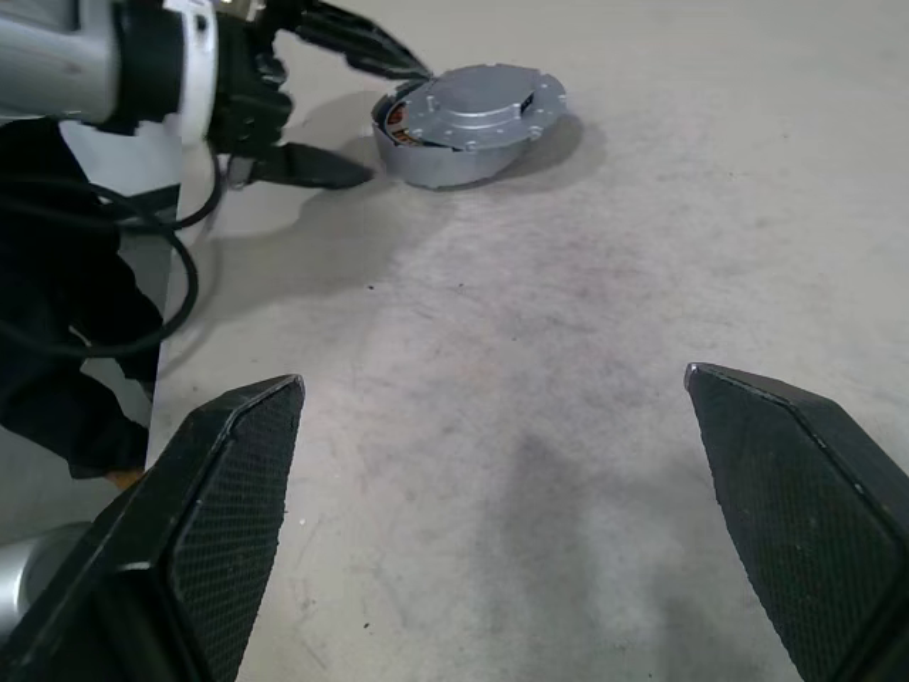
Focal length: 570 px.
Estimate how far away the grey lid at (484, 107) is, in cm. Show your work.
Actual size: about 8.5 cm
Endpoints: (406, 113), (565, 101)
Size in the image = sqrt((565 - 406)^2 + (113 - 101)^2) = 159 px
Depth = focal length * actual size / size in the image = 570 * 8.5 / 159 = 30.5 cm
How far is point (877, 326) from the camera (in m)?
0.216
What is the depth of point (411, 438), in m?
0.215
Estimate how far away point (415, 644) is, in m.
0.170
